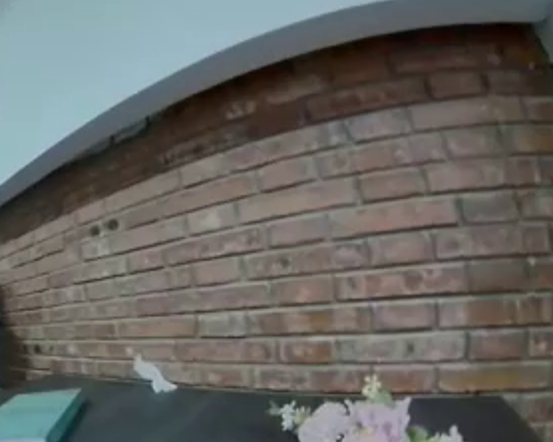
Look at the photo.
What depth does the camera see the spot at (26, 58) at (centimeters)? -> 75.2 cm
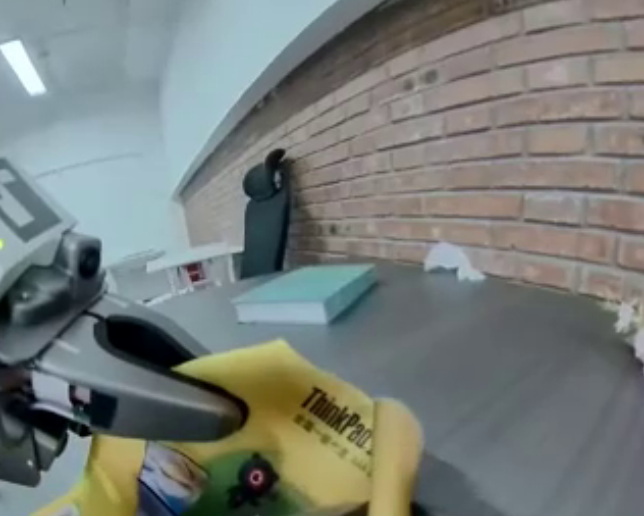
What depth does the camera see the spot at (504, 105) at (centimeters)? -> 52.1 cm
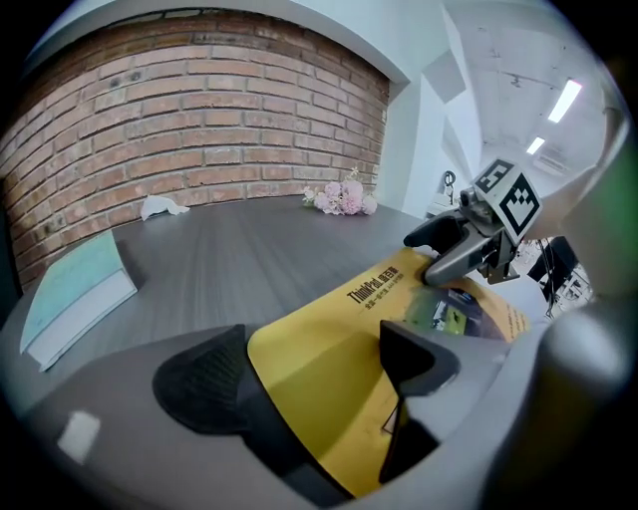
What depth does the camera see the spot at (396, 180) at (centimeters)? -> 71.7 cm
